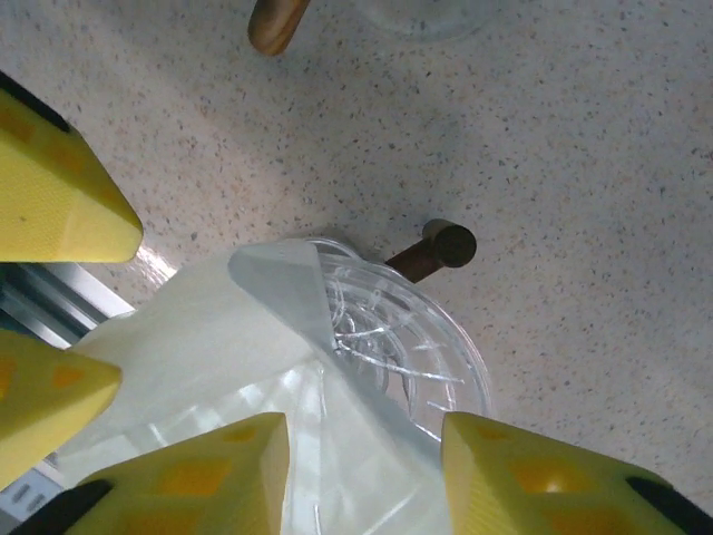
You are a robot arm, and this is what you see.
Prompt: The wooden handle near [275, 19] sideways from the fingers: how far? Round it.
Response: left 4 cm

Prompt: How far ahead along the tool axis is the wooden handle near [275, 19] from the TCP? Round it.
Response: 17 cm

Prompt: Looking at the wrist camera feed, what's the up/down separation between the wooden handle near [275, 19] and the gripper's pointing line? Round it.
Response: up 9 cm

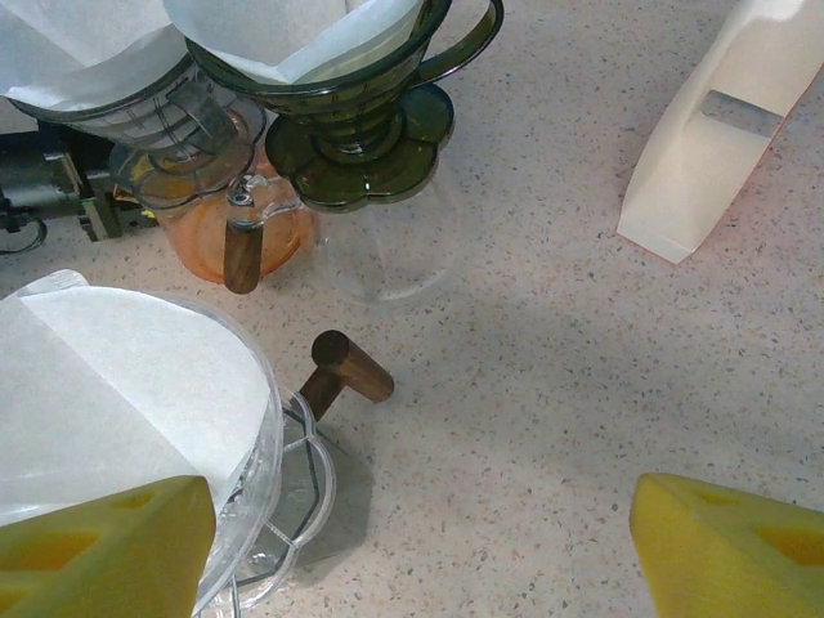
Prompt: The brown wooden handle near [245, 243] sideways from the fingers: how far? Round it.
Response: left 10 cm

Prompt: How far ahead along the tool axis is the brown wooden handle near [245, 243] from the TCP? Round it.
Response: 22 cm

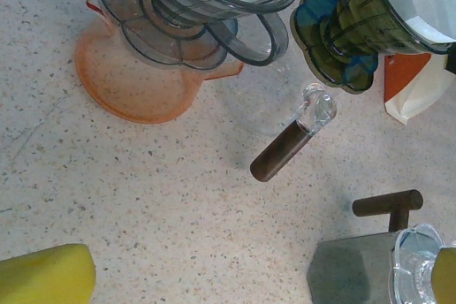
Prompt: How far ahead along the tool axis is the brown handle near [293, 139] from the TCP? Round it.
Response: 18 cm

